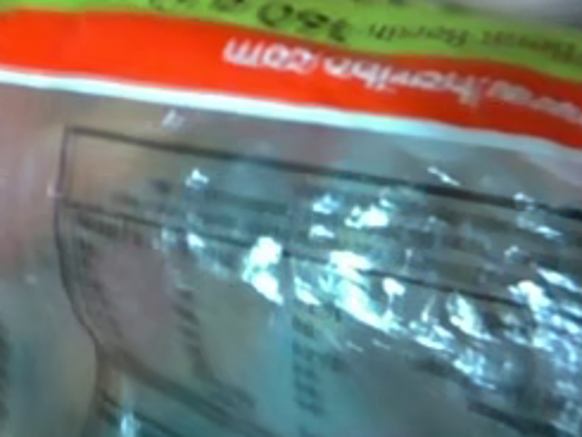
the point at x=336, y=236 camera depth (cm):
7.4
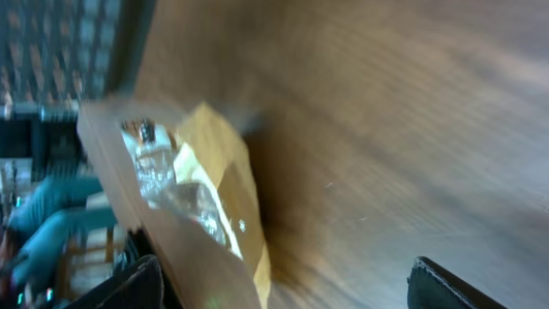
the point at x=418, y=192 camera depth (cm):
18.5
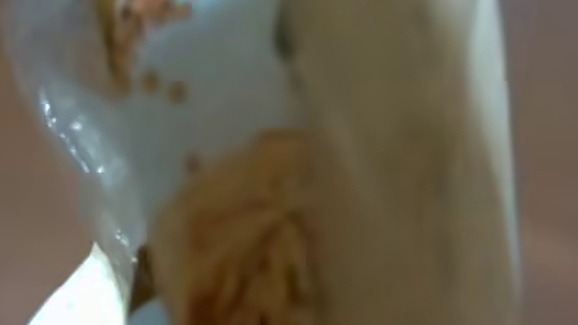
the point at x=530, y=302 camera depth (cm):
39.9
